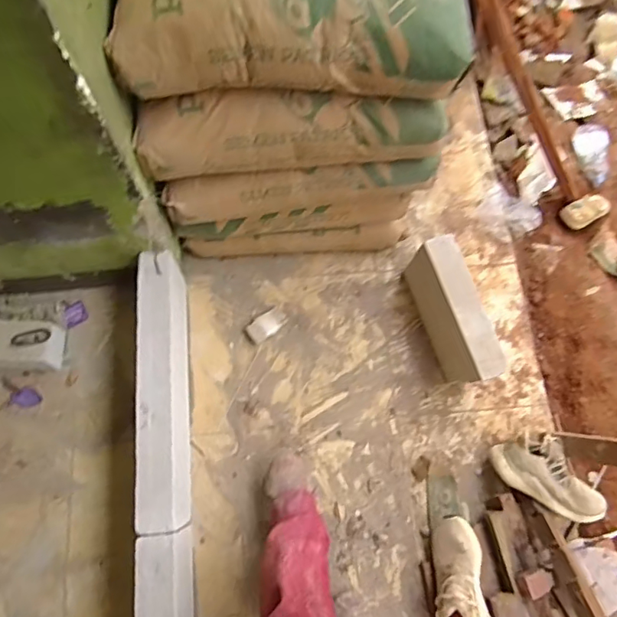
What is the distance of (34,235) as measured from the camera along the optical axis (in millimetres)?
1076

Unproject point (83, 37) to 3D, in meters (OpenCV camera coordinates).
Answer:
(-0.313, -0.377, 0.703)

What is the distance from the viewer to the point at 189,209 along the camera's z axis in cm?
105.3

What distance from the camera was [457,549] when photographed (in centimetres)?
113.3

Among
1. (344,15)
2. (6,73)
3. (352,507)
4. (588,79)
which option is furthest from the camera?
(588,79)

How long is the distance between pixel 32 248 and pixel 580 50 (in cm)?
196.8

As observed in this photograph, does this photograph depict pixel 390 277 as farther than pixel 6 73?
Yes

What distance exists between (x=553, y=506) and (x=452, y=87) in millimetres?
942

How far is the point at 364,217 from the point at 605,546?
3.243 feet

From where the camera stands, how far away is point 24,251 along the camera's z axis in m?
1.130

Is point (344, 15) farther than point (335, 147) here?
No

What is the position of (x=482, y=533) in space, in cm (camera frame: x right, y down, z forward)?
(41.3, 53.5, 119.6)

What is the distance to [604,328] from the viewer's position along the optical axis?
1.427 m

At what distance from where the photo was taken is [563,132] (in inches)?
67.16

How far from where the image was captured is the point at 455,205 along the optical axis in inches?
60.66

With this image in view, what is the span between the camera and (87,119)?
0.739 metres

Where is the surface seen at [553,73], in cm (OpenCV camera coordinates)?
(90.0, -86.3, 185.0)

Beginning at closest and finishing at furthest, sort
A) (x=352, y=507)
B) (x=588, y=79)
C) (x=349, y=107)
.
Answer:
(x=349, y=107), (x=352, y=507), (x=588, y=79)

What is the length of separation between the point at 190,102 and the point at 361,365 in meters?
0.761

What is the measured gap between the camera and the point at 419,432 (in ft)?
4.227

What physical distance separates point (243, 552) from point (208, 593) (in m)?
0.114

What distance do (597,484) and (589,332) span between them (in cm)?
40.8

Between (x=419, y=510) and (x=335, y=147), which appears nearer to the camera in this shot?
(x=335, y=147)
